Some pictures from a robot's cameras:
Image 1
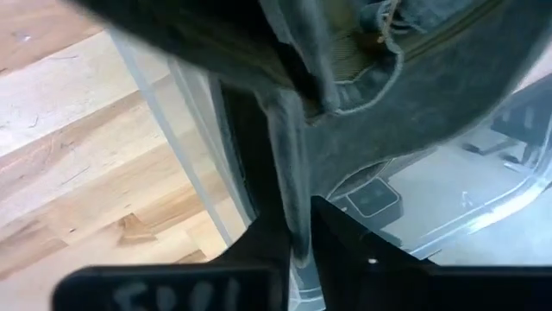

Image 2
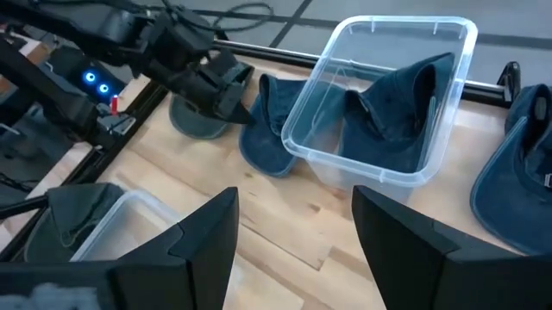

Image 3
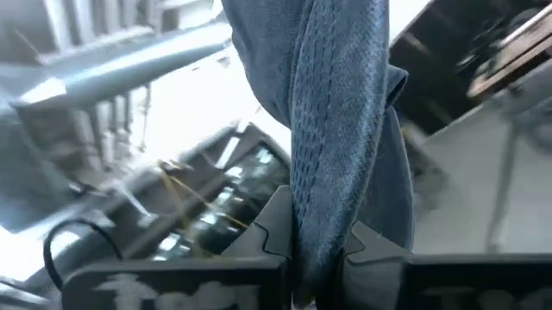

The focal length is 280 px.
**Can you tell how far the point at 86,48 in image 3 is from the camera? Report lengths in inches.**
80

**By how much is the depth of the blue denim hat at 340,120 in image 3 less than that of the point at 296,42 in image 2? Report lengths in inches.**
76

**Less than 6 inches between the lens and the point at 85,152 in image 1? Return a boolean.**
false

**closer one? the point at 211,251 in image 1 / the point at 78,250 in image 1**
point at 78,250 in image 1

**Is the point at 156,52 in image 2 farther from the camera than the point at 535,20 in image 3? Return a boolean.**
false

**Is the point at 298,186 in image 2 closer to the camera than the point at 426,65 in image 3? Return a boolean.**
true

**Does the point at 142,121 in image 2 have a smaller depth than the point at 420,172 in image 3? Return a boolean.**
true

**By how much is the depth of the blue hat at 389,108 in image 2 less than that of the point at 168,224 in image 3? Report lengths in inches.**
163

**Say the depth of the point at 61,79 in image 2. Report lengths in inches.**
81

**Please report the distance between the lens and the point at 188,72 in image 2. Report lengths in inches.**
17

